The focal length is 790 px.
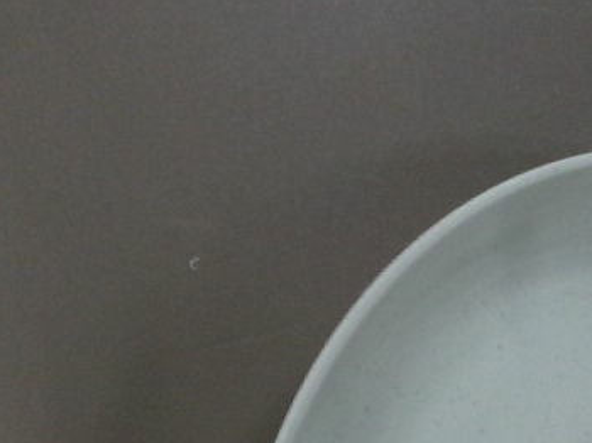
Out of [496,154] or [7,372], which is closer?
[7,372]

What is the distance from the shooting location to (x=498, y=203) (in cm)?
17.5

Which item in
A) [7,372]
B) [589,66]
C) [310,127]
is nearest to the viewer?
[7,372]

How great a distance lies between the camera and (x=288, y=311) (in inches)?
6.79

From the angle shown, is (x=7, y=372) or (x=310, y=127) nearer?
(x=7, y=372)

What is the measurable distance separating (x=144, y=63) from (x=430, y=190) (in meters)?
0.071

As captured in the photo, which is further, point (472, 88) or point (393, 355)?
point (472, 88)

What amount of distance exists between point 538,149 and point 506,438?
0.234ft

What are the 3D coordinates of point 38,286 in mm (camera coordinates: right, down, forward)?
(-52, 13, 162)

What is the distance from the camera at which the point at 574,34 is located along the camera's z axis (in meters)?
0.202

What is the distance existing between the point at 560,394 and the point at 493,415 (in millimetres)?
18

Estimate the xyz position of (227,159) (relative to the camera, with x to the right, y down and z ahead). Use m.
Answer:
(-0.015, -0.014, 0.176)

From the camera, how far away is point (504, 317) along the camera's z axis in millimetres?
179

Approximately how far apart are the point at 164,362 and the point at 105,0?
7.9 centimetres

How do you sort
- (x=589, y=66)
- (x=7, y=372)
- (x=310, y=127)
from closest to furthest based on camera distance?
(x=7, y=372) → (x=310, y=127) → (x=589, y=66)

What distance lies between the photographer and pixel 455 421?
0.172 m

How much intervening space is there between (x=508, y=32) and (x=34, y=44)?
0.112 metres

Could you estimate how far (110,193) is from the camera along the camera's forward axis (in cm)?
16.9

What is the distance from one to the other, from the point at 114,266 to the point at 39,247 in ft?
0.050

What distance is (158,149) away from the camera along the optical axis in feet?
0.566

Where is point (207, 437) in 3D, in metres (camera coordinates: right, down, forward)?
(-0.019, 0.045, 0.164)

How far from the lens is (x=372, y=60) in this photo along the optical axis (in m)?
0.188

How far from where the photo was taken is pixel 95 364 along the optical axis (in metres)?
0.162
